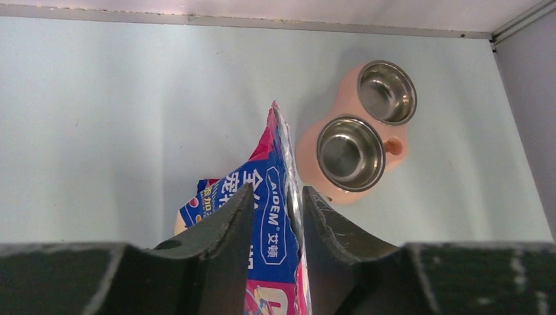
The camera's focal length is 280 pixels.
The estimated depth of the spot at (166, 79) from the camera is 47 centimetres.
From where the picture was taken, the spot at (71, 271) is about 3 centimetres away.
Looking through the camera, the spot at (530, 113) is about 73 centimetres away.
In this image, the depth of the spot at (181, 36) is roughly 50 centimetres.
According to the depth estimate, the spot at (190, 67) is 49 centimetres from the camera.
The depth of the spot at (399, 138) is 52 centimetres.
